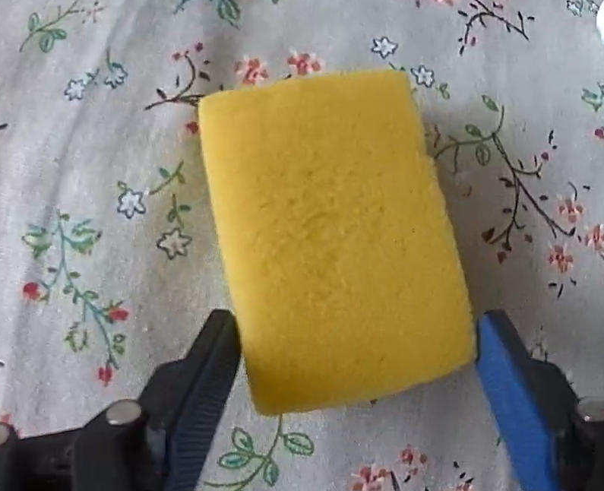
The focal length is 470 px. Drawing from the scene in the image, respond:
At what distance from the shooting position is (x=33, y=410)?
4.83 inches

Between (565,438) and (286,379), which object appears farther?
(286,379)

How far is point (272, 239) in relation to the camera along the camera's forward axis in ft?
0.36

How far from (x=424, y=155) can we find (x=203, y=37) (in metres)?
0.09

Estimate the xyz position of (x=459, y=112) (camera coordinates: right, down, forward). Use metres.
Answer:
(0.056, -0.047, 0.156)

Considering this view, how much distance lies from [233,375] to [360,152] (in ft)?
0.21

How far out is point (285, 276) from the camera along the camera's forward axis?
0.11 metres

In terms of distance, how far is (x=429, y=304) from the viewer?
0.11 m

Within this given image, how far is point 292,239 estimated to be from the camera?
4.37 inches

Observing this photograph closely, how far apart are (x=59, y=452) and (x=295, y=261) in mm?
68

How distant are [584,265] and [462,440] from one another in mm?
78

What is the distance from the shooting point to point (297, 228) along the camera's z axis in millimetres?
111

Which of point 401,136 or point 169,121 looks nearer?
point 401,136

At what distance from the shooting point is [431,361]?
11.0cm

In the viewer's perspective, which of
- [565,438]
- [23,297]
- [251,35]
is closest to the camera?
[565,438]

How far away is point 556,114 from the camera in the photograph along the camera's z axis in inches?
6.27

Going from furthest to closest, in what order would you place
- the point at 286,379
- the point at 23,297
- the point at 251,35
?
the point at 251,35 → the point at 23,297 → the point at 286,379

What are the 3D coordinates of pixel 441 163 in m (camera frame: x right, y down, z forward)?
(0.047, -0.028, 0.153)

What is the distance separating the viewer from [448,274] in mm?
113

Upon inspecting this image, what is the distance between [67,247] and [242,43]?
0.295 feet

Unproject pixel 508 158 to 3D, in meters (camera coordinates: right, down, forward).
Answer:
(0.074, -0.031, 0.154)

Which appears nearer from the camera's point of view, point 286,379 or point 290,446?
point 286,379

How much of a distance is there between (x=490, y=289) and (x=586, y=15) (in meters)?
0.14
